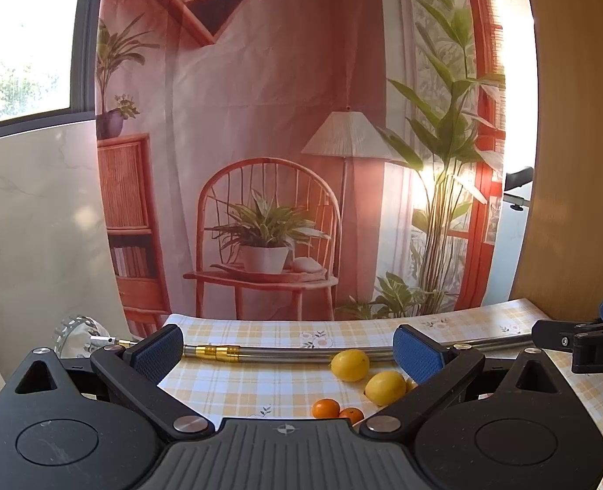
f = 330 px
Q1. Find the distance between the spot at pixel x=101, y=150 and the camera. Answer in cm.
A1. ~84 centimetres

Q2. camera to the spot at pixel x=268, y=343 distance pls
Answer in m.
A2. ~0.61 metres

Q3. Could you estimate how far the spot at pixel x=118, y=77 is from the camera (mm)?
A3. ~768 millimetres

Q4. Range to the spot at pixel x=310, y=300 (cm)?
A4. ~99 centimetres

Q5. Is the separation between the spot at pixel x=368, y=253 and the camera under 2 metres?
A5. yes

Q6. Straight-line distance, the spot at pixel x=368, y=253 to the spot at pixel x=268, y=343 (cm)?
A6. ~45 centimetres

